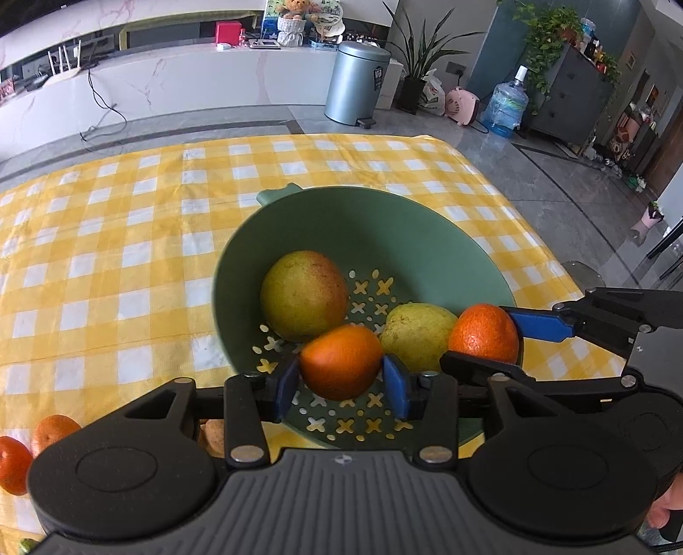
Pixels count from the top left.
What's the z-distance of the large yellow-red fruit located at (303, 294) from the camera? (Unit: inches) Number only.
8.1

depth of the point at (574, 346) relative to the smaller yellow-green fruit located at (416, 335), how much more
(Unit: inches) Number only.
3.9

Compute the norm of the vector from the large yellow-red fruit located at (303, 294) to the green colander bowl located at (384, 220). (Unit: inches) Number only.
4.0

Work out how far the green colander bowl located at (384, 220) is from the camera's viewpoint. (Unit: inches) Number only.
10.3

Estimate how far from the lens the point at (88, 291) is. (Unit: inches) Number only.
8.7

